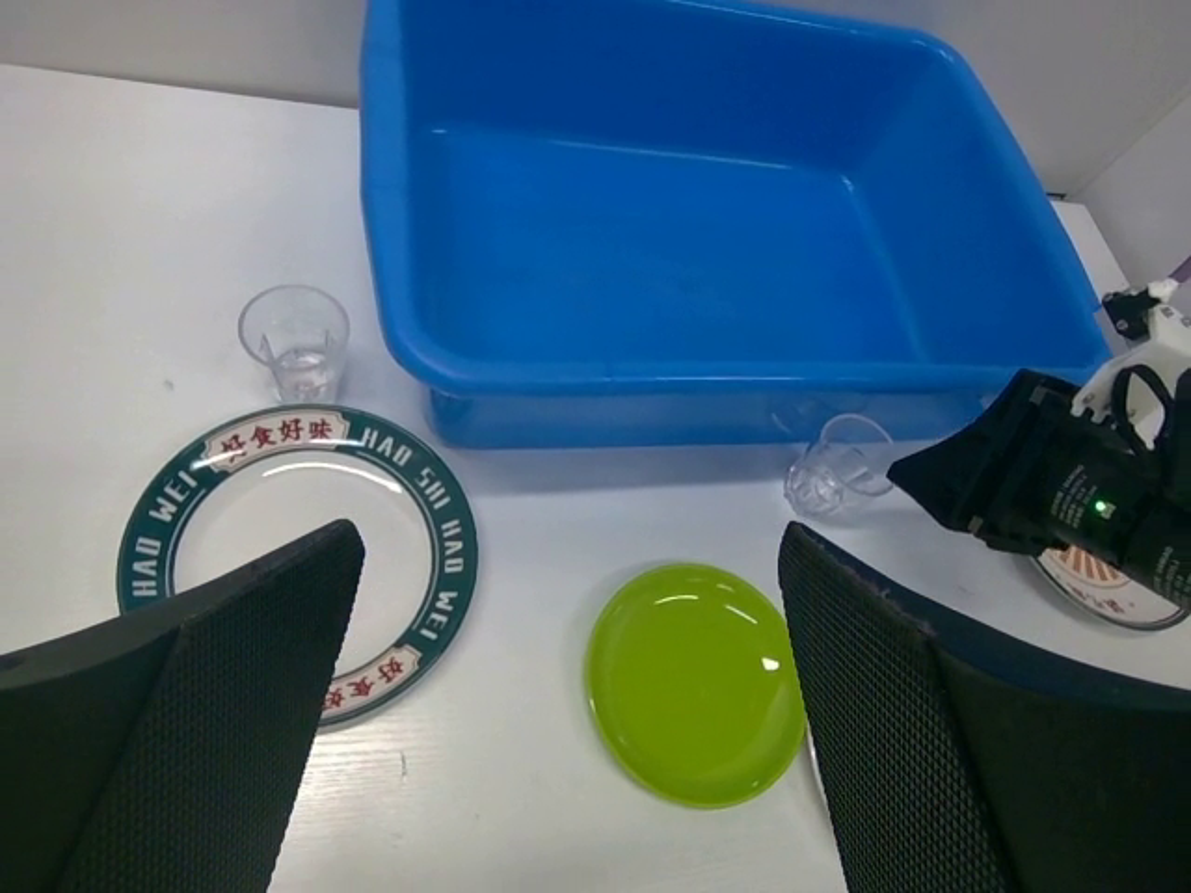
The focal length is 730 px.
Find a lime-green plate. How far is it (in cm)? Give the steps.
Position in the image: (693, 679)
Opposite edges: (666, 568), (719, 806)
Span in the image = sqrt((719 - 666)^2 + (806 - 568)^2) = 244 px
Actual span: about 14.8 cm
Distance = focal length * actual span / span in the image = 730 * 14.8 / 244 = 44.3 cm
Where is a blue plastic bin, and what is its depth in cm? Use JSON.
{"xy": [667, 222], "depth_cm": 65.5}
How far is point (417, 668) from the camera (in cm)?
42.1
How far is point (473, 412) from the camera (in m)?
0.44
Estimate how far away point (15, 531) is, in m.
0.41
